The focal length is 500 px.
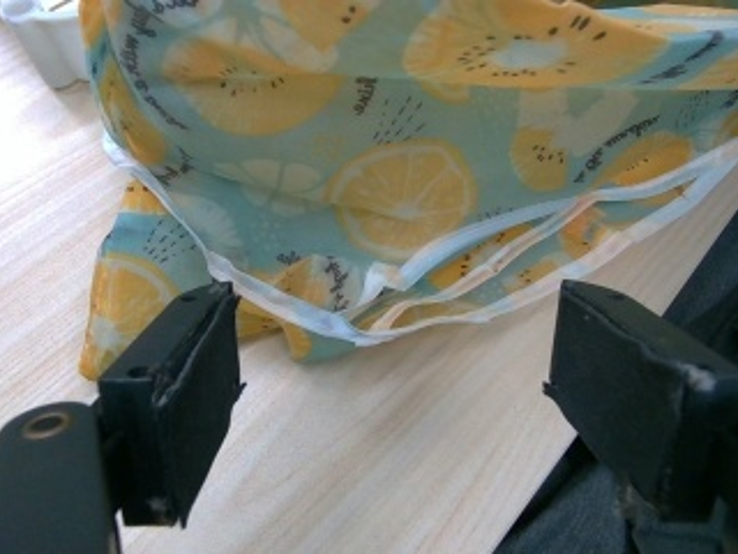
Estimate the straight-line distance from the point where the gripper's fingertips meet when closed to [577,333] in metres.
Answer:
0.038

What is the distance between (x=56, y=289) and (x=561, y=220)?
193 mm

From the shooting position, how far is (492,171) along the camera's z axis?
0.523 feet

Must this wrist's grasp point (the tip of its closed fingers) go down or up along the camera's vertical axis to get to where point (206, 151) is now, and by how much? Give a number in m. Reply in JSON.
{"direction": "up", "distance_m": 0.042}

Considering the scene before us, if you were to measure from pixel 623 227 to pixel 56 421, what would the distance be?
20.0 centimetres

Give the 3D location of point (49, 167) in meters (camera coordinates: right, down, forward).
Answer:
(-0.137, -0.047, 0.210)

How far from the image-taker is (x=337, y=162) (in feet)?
0.467

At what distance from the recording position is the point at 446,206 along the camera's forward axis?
0.166 meters

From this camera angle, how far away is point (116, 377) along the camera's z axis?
66mm

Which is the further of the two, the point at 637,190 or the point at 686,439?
the point at 637,190

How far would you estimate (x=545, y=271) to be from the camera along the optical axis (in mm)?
191

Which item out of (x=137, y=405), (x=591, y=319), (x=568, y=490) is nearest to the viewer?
(x=137, y=405)

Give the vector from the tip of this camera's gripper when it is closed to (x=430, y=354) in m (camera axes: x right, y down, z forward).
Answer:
(0.015, 0.020, 0.067)

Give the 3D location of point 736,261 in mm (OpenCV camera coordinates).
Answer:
(192, -8, 263)

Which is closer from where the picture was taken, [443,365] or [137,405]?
[137,405]

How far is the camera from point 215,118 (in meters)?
0.124

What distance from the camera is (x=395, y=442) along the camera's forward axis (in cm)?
16.5

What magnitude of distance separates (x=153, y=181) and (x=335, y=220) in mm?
57

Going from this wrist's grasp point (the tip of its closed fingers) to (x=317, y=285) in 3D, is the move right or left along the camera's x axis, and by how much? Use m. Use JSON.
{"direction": "left", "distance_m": 0.024}

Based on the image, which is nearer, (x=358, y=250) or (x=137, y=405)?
(x=137, y=405)

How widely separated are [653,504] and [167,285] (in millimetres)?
136

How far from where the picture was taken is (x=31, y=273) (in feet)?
0.613

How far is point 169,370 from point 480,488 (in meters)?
0.122

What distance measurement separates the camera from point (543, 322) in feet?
0.617

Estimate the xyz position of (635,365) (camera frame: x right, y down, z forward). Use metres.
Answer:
(0.040, 0.013, 0.076)

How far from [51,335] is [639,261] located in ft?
0.736

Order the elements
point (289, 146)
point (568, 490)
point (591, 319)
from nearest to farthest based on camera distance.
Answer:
point (591, 319)
point (289, 146)
point (568, 490)
